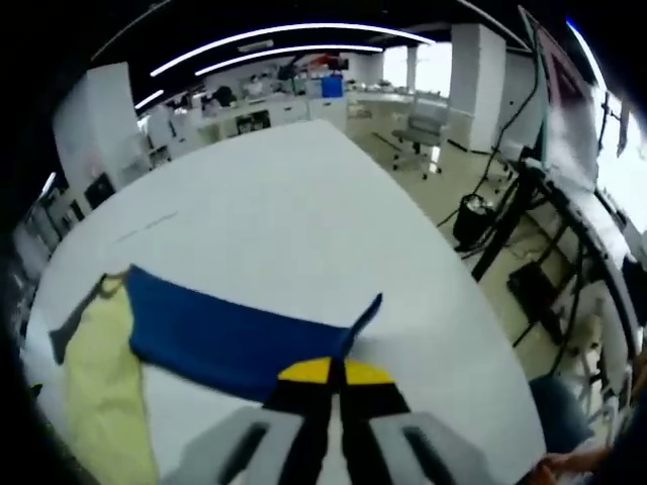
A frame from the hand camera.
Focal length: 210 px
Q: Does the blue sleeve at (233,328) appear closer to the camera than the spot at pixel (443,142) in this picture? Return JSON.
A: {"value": true}
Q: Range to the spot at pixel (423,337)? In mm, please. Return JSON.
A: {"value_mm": 183}
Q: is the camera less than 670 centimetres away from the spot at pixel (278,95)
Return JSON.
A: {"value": true}
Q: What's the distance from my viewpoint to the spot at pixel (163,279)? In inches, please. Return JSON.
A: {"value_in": 9.6}
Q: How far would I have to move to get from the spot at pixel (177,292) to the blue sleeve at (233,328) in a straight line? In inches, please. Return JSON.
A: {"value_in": 4.5}
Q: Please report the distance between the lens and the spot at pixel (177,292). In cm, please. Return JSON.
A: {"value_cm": 22.5}
